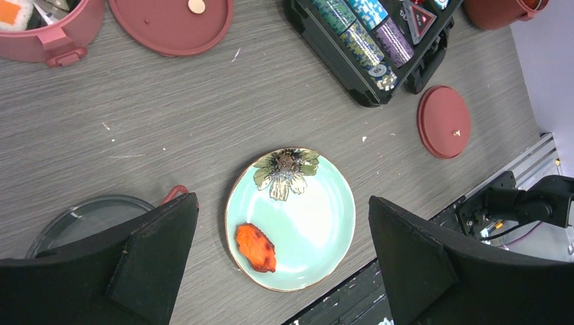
**Toward which side of the photo does the pale green plate at x=304, y=218 have to be moved to sit in line with the gripper?**
left

**Tell me: right or left, which direction moves the gripper toward the red inner lid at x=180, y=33?**
left

**Up or down in the image: which way must the red inner lid move to reach the pale green plate at x=304, y=218?**
down

